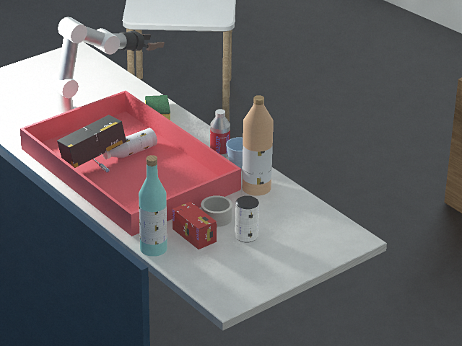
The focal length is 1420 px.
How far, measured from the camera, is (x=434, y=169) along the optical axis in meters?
5.508

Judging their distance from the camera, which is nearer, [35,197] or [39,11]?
[35,197]

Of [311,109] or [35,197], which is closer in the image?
[35,197]

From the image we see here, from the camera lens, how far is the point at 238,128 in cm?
575.2

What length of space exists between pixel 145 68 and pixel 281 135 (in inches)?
31.46

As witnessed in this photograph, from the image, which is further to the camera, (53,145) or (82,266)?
(53,145)

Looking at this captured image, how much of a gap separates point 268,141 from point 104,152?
524 millimetres

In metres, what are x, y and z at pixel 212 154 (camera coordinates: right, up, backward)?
(-0.056, 0.056, -4.301)

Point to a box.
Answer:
(92, 140)

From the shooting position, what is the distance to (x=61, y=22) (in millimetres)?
4448

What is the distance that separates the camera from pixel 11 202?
3.898m

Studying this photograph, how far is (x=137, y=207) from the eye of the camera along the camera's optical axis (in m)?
4.162

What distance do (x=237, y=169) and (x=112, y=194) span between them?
380 millimetres

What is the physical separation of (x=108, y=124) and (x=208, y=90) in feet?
5.697

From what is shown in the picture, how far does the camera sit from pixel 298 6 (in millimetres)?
6717

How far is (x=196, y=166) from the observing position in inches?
171.53

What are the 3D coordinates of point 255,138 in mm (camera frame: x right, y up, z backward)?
(70, 100, -4125)

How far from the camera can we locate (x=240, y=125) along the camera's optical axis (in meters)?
5.776
